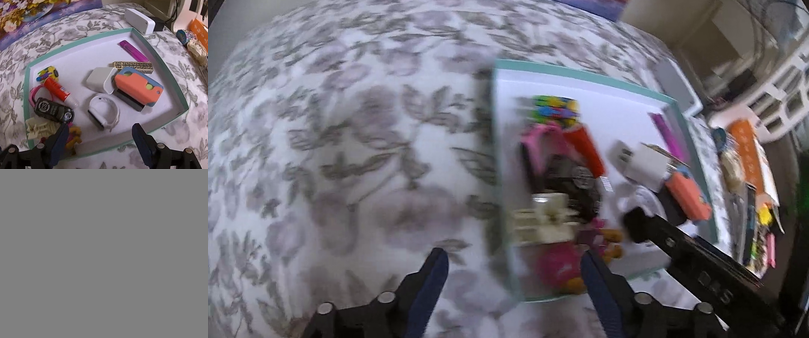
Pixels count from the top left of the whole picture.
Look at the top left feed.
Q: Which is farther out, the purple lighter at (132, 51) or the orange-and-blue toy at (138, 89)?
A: purple lighter
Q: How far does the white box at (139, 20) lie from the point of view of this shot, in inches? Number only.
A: 9.9
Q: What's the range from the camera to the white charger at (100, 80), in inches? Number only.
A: 6.4
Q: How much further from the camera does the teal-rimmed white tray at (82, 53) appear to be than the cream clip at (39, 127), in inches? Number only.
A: 4.3
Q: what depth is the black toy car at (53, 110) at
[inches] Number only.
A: 5.9
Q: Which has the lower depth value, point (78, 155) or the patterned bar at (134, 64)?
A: point (78, 155)
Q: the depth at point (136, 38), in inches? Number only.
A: 9.7
